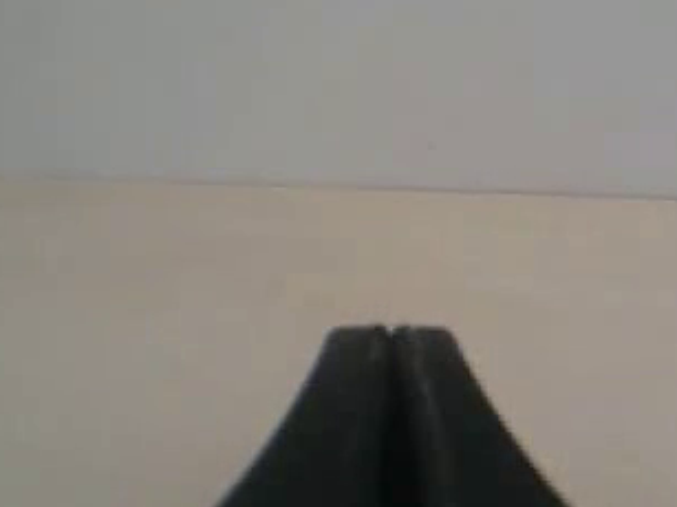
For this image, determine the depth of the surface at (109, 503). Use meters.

Around 0.527m.

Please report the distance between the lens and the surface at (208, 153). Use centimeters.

Around 77.1cm.

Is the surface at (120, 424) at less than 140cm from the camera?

Yes.

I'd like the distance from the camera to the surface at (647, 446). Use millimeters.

Around 546mm.

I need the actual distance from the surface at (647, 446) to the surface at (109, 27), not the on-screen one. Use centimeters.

Around 42.9cm.

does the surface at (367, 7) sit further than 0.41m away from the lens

Yes.

